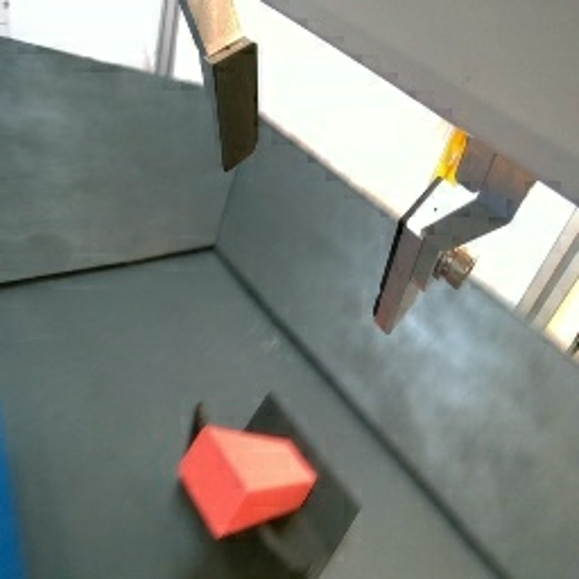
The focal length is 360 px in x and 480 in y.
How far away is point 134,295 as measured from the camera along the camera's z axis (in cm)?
44.7

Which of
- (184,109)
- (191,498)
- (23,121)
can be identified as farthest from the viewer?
(184,109)

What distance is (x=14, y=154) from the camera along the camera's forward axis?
390mm

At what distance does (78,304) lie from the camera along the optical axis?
40.3 cm

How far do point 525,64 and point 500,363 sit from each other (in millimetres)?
438

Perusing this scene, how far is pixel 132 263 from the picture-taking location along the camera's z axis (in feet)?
1.605

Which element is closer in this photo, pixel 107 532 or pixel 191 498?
pixel 107 532

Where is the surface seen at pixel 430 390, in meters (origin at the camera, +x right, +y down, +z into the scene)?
(0.180, 0.090, 0.429)

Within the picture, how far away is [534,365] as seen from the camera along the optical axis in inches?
16.24

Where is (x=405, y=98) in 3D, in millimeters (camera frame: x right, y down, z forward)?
(211, -249, 603)

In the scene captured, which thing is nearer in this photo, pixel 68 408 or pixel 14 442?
pixel 14 442

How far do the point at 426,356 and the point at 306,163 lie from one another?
0.303m

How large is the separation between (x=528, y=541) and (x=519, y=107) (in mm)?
426

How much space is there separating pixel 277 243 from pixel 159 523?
349 mm

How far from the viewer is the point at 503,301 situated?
17.76 inches

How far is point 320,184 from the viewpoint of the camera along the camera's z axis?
1.881ft

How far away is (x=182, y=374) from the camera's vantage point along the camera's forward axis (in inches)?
15.37

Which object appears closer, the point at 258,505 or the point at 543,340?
the point at 258,505

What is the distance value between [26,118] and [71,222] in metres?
0.096

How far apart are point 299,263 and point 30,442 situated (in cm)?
36.0

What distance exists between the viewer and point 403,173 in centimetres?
62.5

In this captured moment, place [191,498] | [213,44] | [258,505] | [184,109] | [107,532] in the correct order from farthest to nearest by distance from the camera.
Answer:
[184,109] > [191,498] > [107,532] > [258,505] > [213,44]

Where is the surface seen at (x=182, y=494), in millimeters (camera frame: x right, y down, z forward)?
(-86, 130, 301)
